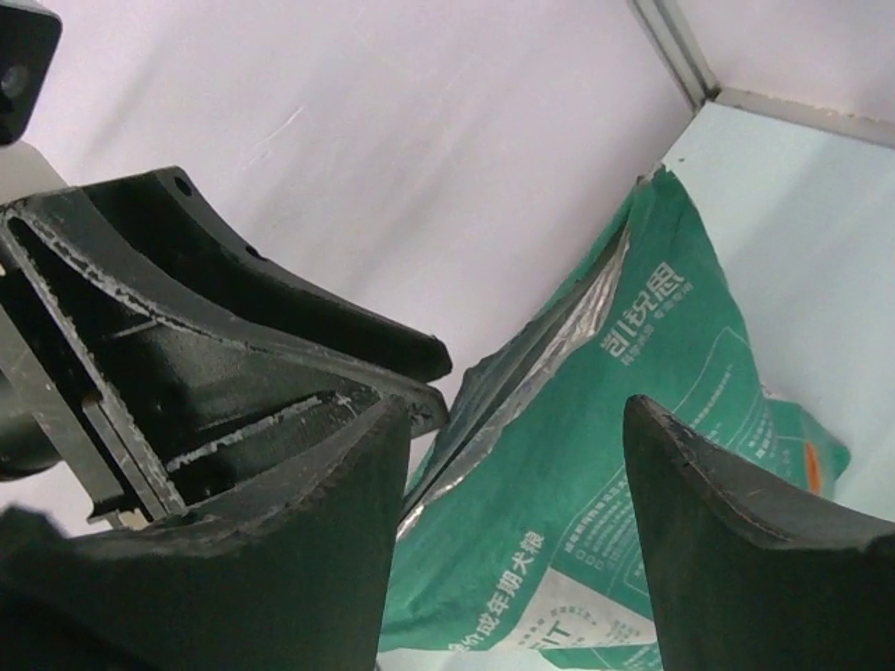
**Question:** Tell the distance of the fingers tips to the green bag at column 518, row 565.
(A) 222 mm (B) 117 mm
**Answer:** (B)

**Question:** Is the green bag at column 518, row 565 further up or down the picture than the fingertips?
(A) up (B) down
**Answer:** (B)

